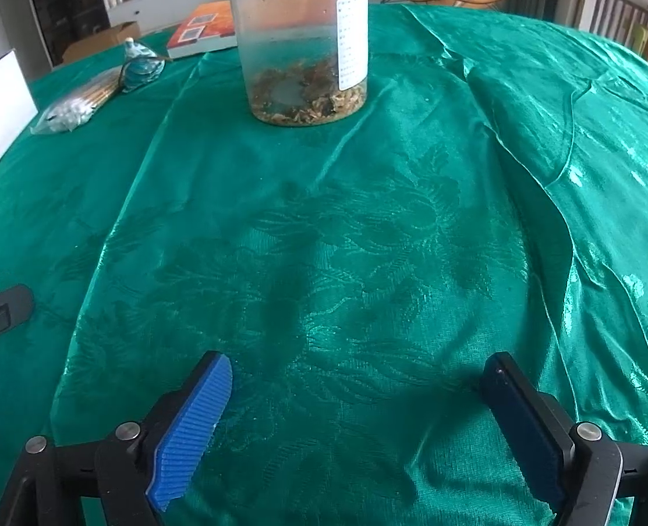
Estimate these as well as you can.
Q1. Give me the range from the camera to the point at (x=512, y=422). Answer in centimeters.
A1. 8.1

Q2. i need the depth for the point at (x=126, y=74)
Answer in centimeters.
A2. 27.1

Q3. How far from the camera would you say the point at (x=389, y=120) is? Answer in centimeters.
A3. 20.5

Q4. The point at (x=124, y=7) is how far from the camera? Answer in centimeters.
A4. 198.4

Q5. how far away is the point at (x=134, y=60) from the camera in this shot
Answer in centimeters.
A5. 26.6

Q6. Find the difference in distance from the camera, the point at (x=559, y=175) versus the point at (x=499, y=521). Answer in centimeters.
A6. 8.9

Q7. How far apart, point to point, are the point at (x=126, y=74) and the point at (x=124, y=7)? Answer in centimeters.
A7. 288.6

